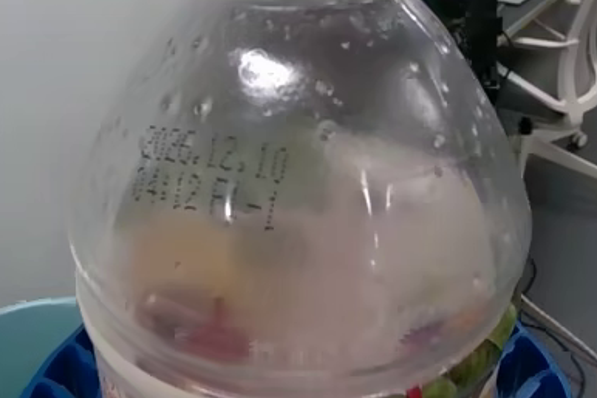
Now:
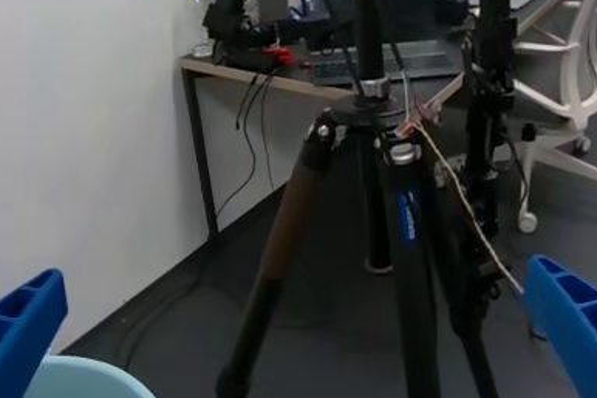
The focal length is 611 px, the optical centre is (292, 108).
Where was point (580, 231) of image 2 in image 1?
[571, 224]
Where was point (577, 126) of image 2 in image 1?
[572, 121]
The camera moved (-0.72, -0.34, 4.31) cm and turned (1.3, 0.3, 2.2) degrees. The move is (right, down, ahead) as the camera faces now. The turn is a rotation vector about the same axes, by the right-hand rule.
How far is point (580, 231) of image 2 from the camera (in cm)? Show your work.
Match in image 1: (571, 224)
Lens distortion: small
Corrected for the turn = (571, 224) rotated by (-1.3, -0.3, -2.2) degrees = (573, 227)
Shift in x = 573 - 580 = -7 px, too small to triangulate
Depth ~ 200.9 cm
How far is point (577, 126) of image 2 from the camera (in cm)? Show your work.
Match in image 1: (572, 121)
Lens distortion: small
Corrected for the turn = (572, 121) rotated by (-1.3, -0.3, -2.2) degrees = (569, 124)
Shift in x = 569 - 577 = -8 px, too small to triangulate
Depth ~ 192.1 cm
